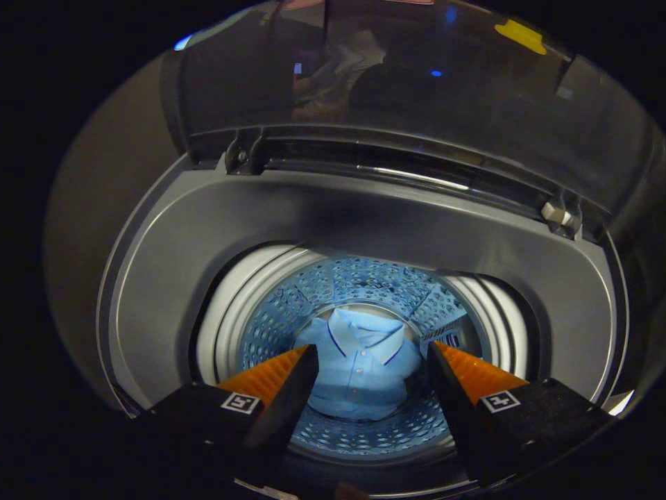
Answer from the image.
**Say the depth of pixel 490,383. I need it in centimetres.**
7.0 centimetres

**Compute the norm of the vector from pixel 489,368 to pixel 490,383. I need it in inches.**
0.7 inches

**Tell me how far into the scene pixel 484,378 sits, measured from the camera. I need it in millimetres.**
76 millimetres

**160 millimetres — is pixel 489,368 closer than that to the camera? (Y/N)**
Y

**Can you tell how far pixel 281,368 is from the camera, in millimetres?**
113 millimetres

